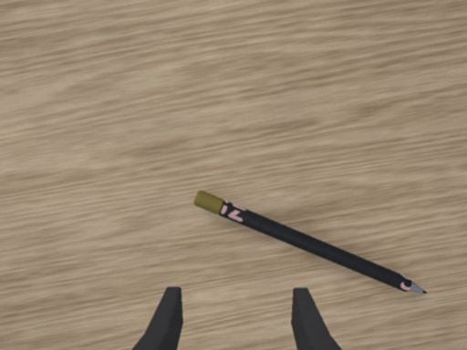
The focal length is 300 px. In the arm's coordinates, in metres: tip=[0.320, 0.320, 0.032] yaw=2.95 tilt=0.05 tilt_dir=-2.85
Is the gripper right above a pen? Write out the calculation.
Pen: pixel (304, 241)
Spot straight below the gripper: (233, 251)
Offset right in the image ≈ 0.036 m
Offset up in the image ≈ 0.008 m
Image right, in the arm's axes = (cos(yaw), sin(yaw)) = (cos(2.95), sin(2.95)) = (-0.982, 0.190)
Image up, in the arm's axes = (-sin(yaw), cos(yaw)) = (-0.190, -0.982)
Move = offset right × image right + offset up × image up = 0.036 × (-0.982, 0.190) + 0.008 × (-0.190, -0.982) = (-0.037, -0.001) m
Goal = tip + move = (0.320, 0.320) + (-0.037, -0.001) = (0.283, 0.319) m
Distance to move = √((-0.037)² + (-0.001)²) = 0.037 m
Lined up (within 0.02 m)? 0.037 ≥ 0.02, so no
